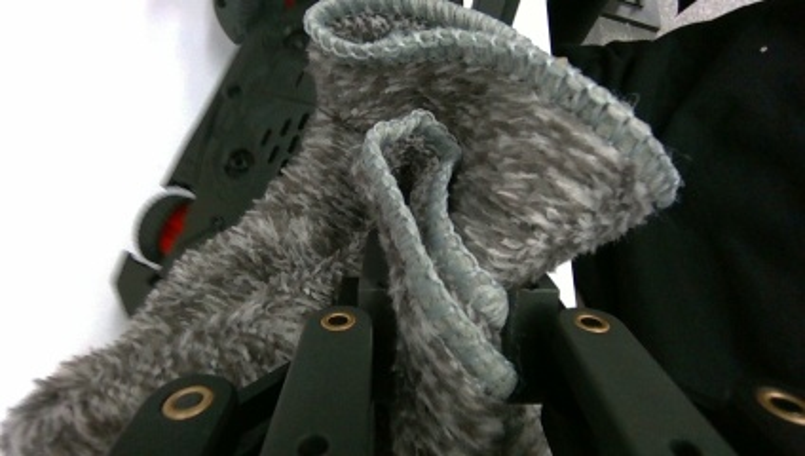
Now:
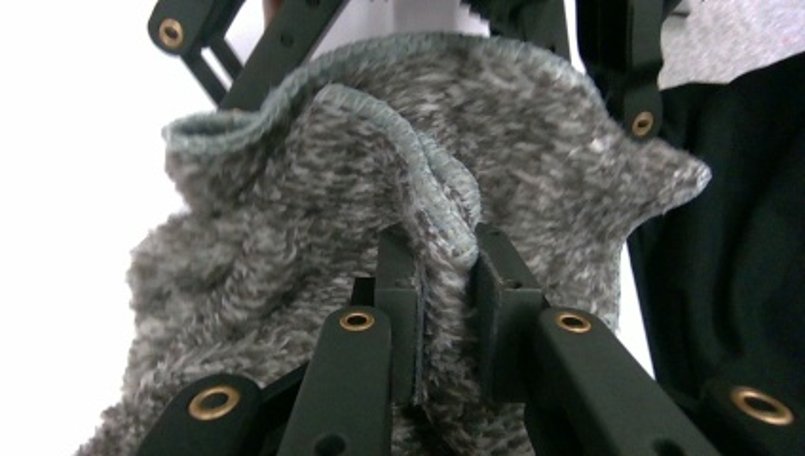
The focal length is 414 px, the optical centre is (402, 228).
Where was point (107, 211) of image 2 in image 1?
out of view
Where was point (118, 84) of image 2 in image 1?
out of view
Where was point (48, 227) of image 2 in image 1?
out of view
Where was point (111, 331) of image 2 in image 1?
[89, 41]
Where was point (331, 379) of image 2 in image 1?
on the gripper
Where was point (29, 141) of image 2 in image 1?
out of view
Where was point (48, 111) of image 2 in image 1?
out of view
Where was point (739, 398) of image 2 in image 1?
on the gripper
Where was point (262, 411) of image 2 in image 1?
on the gripper
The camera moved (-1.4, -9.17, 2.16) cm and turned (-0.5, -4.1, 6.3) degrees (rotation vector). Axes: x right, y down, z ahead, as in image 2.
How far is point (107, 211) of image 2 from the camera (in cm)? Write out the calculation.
Same point in image 1: out of view, so can't triangulate
Estimated depth ~ 14.6 cm
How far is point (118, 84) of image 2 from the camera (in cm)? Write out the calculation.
Same point in image 1: out of view, so can't triangulate
Estimated depth ~ 15.9 cm
